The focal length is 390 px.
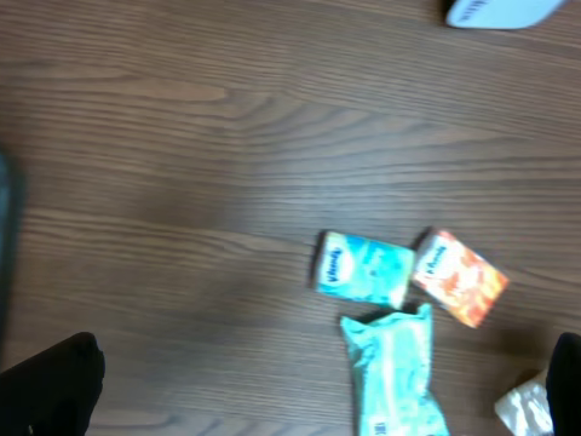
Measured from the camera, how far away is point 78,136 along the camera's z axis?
1.096 ft

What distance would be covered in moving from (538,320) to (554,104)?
0.670 ft

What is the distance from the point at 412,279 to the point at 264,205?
0.461 feet

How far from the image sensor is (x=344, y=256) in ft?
1.046

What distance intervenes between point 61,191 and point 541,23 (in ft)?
1.505

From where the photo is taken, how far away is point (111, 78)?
1.101ft

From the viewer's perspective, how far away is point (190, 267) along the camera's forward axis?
34.0 cm

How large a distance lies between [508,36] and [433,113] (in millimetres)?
104

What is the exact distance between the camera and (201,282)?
1.119 ft

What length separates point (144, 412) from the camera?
339 mm

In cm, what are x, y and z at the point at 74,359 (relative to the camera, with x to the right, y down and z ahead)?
(-4.5, 3.0, 8.3)

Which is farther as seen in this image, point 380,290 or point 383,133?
point 383,133

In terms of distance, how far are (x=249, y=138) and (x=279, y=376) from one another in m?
0.209

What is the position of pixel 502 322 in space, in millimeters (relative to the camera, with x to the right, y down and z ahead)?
(198, 98, 358)

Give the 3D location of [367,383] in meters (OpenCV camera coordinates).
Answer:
(0.064, 0.138, 0.324)

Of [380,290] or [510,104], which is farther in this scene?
[510,104]

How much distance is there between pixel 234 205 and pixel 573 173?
319mm

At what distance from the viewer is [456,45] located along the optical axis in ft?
1.164

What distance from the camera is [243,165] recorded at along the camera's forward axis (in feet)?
1.125

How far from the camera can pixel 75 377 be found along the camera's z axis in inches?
3.28
